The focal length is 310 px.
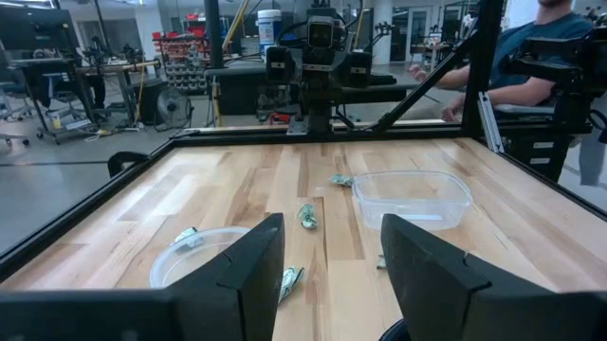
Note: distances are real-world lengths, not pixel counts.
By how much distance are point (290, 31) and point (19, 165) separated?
3.134 metres

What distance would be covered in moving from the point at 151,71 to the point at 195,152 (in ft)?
11.279

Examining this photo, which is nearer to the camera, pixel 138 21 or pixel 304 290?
pixel 304 290

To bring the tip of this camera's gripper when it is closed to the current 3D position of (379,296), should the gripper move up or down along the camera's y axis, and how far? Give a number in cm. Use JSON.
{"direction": "down", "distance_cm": 10.2}

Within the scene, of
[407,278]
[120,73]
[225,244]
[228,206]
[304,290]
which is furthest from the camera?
[120,73]

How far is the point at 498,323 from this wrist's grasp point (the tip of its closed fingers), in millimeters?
63

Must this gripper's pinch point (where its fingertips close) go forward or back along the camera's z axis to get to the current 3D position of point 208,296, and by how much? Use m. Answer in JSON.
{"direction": "back", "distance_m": 0.065}

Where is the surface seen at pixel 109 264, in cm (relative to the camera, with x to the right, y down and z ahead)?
(-22.8, 10.6, 35.3)

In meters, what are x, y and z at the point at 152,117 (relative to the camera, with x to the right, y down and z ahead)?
(-1.705, -0.611, 3.380)

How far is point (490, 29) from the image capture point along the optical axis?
2.110 ft

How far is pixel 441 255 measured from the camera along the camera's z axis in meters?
0.073

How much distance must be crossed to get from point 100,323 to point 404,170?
554 mm

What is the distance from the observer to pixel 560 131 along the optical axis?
2.356ft

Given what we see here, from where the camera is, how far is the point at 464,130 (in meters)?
0.714

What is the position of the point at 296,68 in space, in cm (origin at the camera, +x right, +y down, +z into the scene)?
(-1.9, -19.3, 56.7)

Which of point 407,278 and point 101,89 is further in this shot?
point 101,89

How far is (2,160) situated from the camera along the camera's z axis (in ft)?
8.754

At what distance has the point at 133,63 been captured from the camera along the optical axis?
129.72 inches

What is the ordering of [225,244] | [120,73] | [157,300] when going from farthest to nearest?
[120,73]
[225,244]
[157,300]

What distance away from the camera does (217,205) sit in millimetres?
462

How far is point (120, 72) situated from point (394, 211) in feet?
12.185

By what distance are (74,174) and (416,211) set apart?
2.774 m

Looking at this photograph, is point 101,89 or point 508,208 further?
point 101,89

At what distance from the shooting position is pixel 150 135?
313.2 centimetres

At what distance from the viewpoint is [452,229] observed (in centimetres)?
38.7

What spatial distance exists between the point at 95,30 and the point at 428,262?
4499 mm

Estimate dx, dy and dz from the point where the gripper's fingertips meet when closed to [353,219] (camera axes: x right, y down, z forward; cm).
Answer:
(5.3, 4.3, 30.6)
